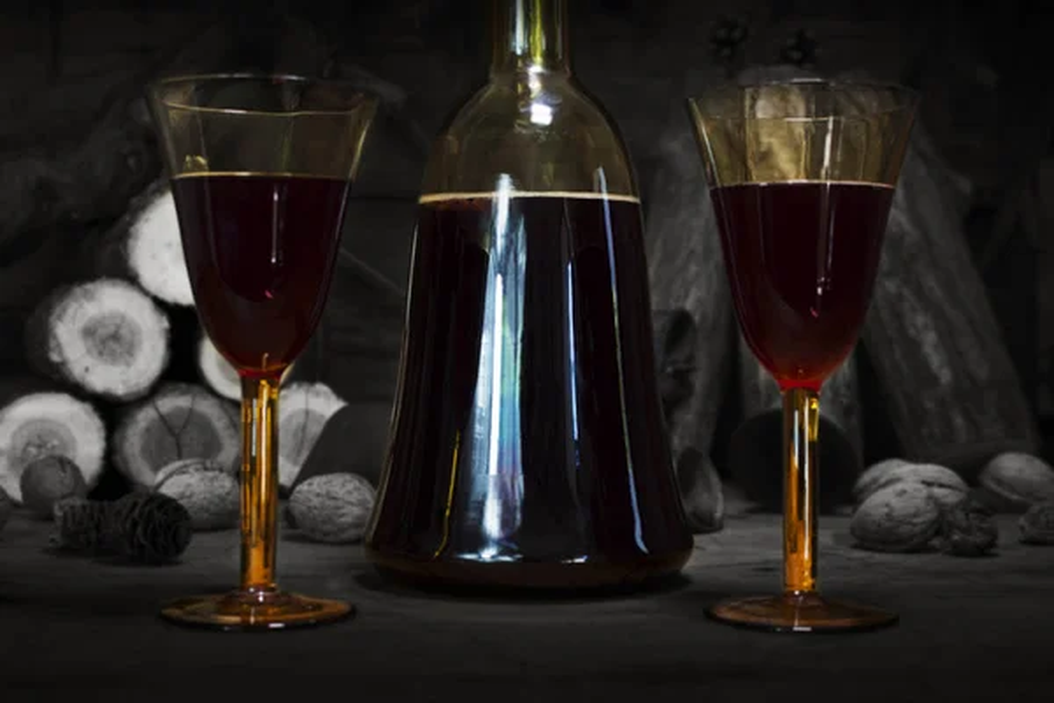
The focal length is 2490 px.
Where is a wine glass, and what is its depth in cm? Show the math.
Location: (260, 275)
Endpoints: (255, 628), (260, 79)
Size in the image = sqrt((260 - 255)^2 + (628 - 79)^2) = 549 px
Actual size ≈ 16.3 cm
Depth = focal length * actual size / size in the image = 2490 * 16.3 / 549 = 73.9 cm
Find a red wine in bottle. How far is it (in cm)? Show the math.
Location: (529, 401)
Endpoints: (526, 194), (533, 584)
Size in the image = sqrt((533 - 526)^2 + (584 - 194)^2) = 390 px
Actual size ≈ 12.3 cm
Depth = focal length * actual size / size in the image = 2490 * 12.3 / 390 = 78.5 cm
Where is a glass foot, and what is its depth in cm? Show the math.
Location: (255, 610)
Endpoints: (162, 612), (353, 610)
Size in the image = sqrt((353 - 162)^2 + (612 - 610)^2) = 191 px
Actual size ≈ 5.7 cm
Depth = focal length * actual size / size in the image = 2490 * 5.7 / 191 = 74.3 cm
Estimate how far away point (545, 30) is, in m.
0.807
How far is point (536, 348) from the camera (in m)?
0.781
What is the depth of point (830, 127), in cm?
72.7
